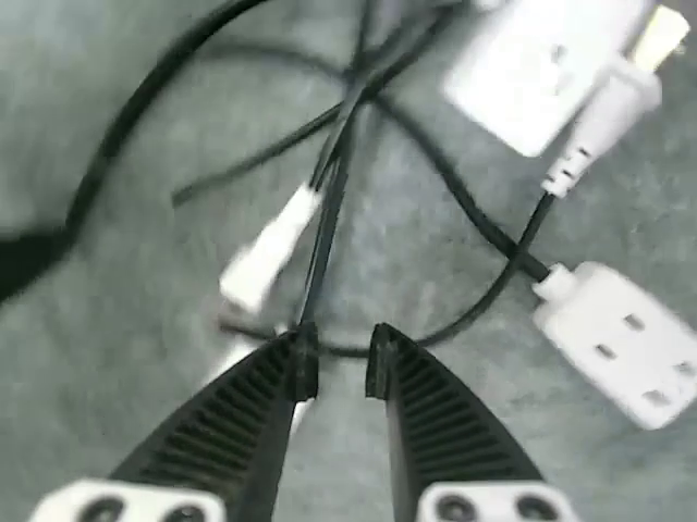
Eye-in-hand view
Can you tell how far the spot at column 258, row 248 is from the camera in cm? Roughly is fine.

~16 centimetres

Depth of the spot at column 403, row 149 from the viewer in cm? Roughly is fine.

~15 centimetres

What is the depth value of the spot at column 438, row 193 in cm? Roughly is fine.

~16 centimetres

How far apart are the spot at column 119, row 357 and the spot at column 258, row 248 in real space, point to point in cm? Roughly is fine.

~6 centimetres

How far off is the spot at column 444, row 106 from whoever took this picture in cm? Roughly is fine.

~15 centimetres

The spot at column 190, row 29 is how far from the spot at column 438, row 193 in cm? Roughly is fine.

~9 centimetres

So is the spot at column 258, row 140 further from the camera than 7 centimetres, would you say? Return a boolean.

true

